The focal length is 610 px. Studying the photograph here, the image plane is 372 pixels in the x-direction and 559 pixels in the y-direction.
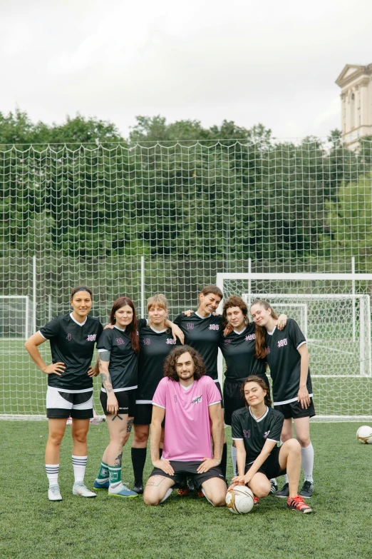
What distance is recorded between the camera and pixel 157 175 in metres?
21.6

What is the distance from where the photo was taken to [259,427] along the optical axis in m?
4.31

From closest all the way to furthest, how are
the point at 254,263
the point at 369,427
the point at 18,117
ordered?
the point at 369,427 → the point at 254,263 → the point at 18,117

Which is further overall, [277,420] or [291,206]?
[291,206]

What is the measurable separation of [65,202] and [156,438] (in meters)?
15.0

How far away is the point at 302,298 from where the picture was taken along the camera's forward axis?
12.5 meters

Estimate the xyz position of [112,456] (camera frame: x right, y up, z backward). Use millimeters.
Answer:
(-543, -1314, -4523)

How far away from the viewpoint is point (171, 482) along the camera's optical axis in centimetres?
436

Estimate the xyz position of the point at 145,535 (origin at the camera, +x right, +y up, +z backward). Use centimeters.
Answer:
(-24, -152, -363)

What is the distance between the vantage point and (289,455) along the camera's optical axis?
4.20 meters

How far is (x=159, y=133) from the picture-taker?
39781 millimetres

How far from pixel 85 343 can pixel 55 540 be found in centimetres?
145

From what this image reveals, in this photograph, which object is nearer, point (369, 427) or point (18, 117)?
point (369, 427)

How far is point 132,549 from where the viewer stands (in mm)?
3391

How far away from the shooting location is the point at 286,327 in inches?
179

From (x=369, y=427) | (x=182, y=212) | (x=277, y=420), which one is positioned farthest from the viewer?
(x=182, y=212)

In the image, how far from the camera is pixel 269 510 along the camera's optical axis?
165 inches

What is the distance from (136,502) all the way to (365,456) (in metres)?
2.57

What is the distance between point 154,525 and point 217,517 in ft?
1.48

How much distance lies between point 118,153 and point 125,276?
478 centimetres

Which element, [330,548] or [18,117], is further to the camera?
[18,117]

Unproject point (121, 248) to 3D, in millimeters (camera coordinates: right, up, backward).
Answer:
(-1954, 928, -18438)

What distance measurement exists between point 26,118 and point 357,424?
3166 centimetres
